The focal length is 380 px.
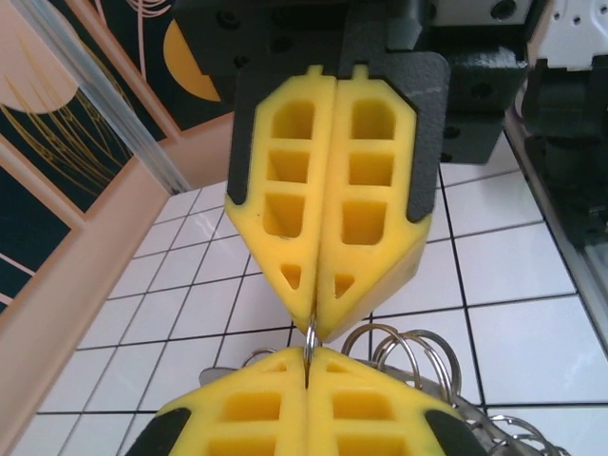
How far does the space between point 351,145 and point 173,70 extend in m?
0.780

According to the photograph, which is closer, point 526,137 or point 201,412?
point 201,412

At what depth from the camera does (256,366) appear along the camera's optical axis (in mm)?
81

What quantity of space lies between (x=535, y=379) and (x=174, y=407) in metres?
0.341

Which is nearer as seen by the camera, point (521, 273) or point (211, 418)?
point (211, 418)

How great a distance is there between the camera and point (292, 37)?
0.334 ft

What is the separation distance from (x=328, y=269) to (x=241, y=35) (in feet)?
0.239

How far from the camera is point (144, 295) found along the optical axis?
64.1 centimetres

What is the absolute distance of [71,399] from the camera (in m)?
0.530

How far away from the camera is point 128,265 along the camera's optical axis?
738mm

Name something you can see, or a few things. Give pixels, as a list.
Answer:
- keyring (311,338)

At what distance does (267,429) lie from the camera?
5.9 centimetres

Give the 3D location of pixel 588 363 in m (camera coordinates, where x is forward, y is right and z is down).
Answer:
(0.303, 0.233, 0.109)

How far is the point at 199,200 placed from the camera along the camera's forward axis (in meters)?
0.809

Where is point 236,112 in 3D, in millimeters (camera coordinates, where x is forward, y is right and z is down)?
(97, -17, -30)

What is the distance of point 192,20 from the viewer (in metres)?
0.107

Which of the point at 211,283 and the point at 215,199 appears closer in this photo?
the point at 211,283
